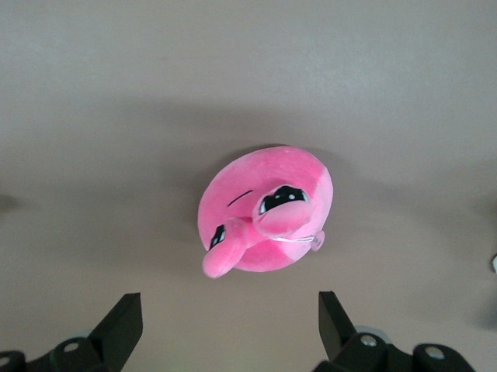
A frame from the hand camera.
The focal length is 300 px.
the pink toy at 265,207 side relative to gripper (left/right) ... Right
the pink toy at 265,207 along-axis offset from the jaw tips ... 0.13 metres
